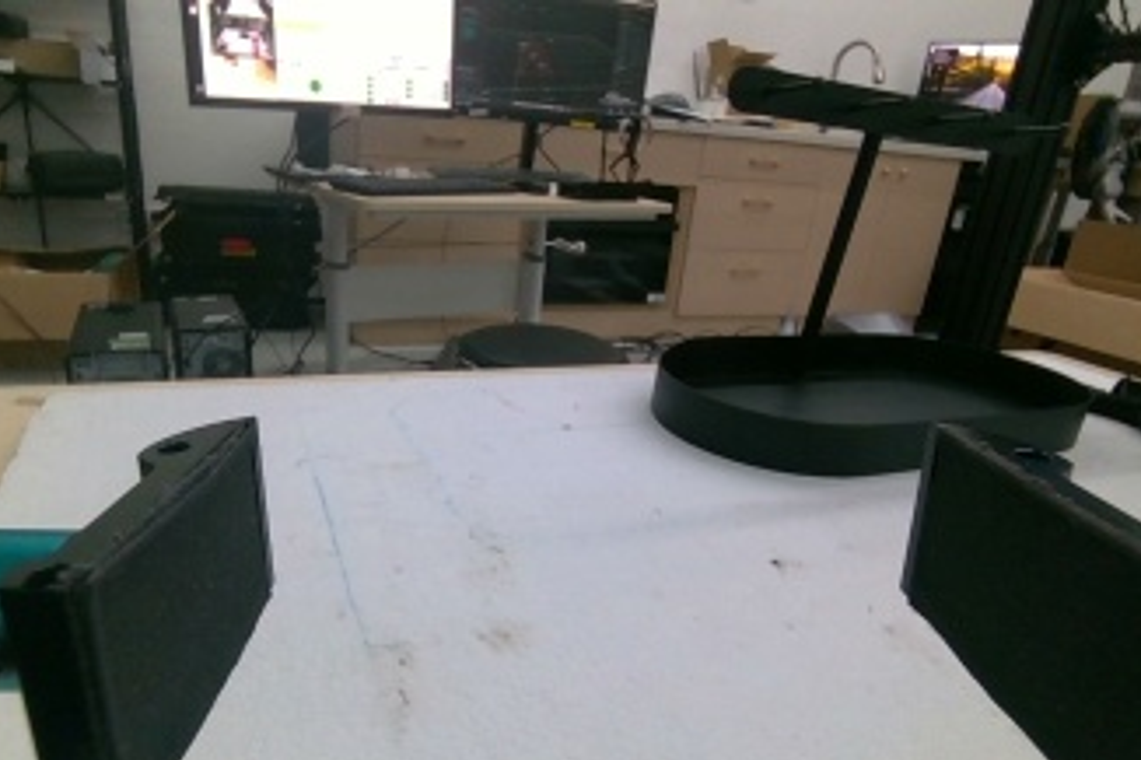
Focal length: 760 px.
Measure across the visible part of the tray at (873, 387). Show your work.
Real size ≈ 26.0 cm
Opposite edges: (652, 406), (1086, 406)
Apparent size = 1086 - 652 = 434 px
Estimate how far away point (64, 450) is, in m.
0.362
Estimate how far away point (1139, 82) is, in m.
2.961
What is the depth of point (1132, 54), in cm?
121.7
